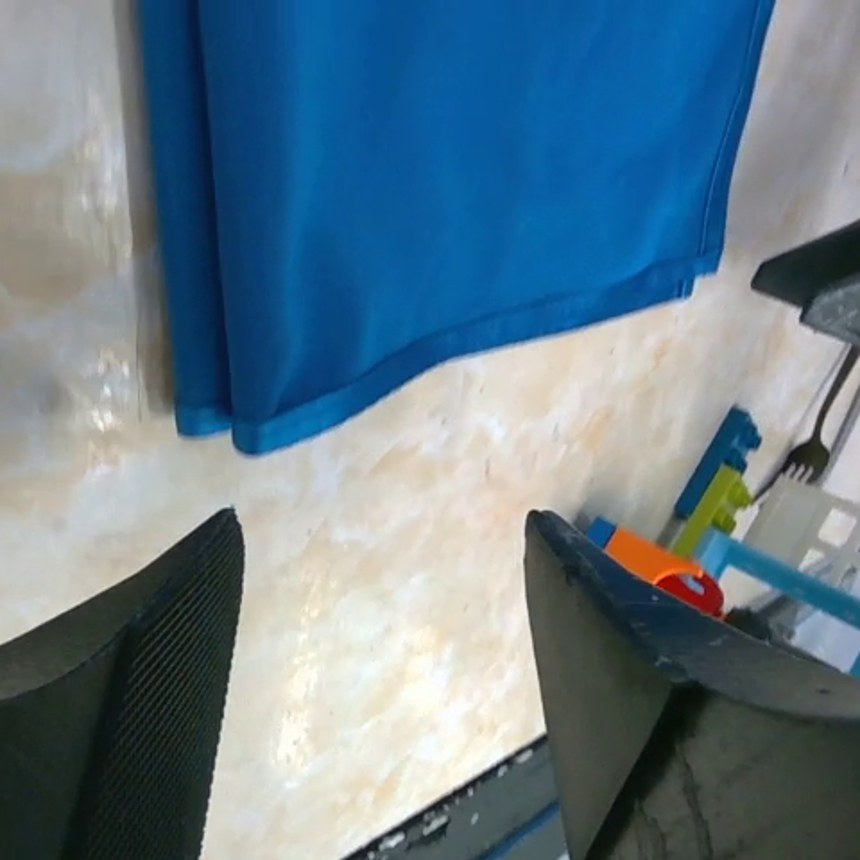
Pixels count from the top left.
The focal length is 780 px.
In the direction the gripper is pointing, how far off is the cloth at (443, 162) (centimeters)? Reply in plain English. Roughly 10.2 centimetres.
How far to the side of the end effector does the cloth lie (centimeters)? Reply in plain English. 1.5 centimetres right or so.
